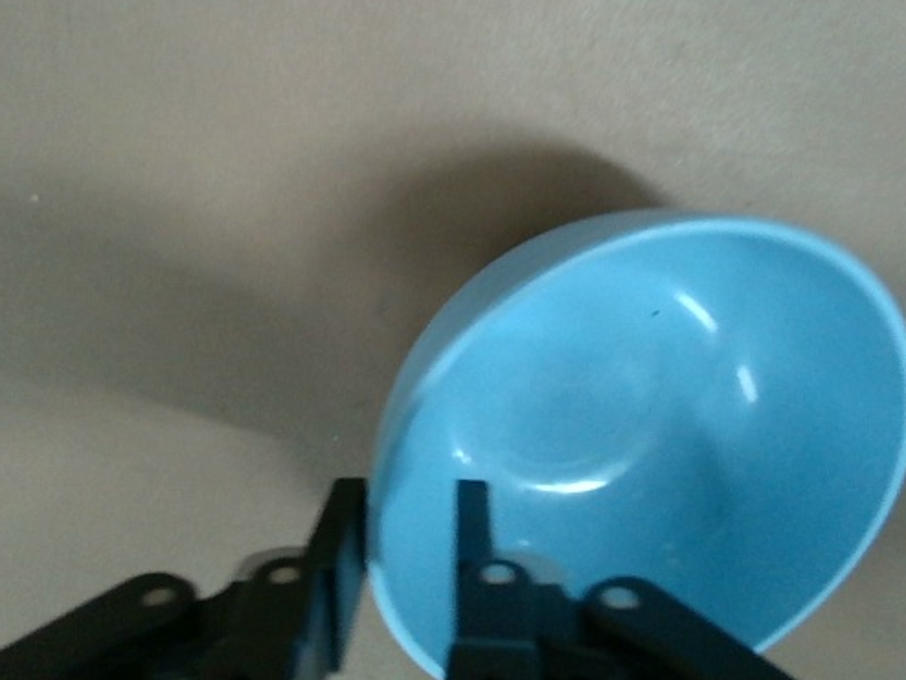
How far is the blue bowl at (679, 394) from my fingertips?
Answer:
0.090 m.
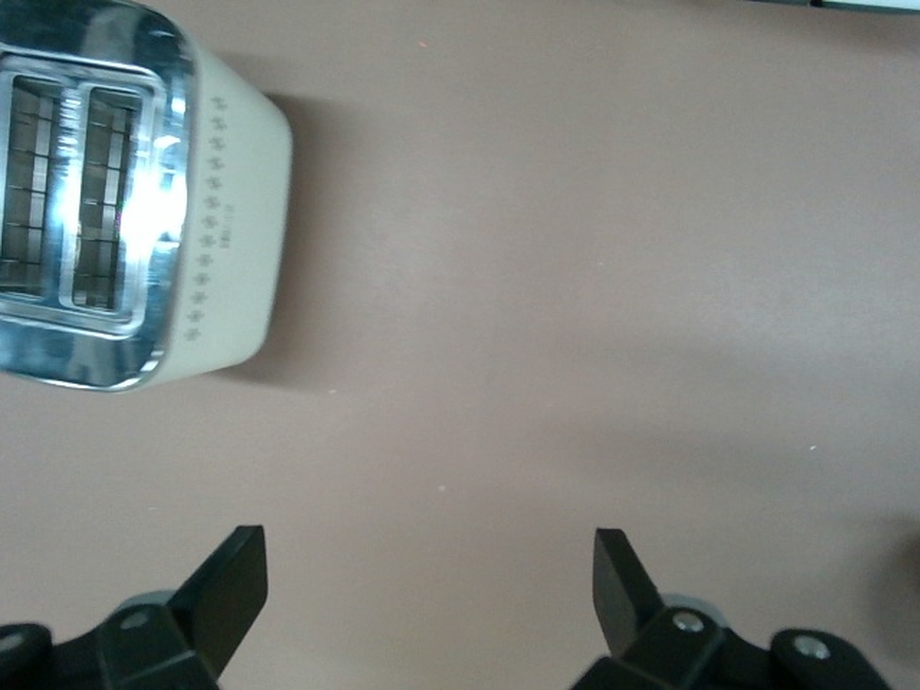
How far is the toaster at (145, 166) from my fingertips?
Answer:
0.318 m.
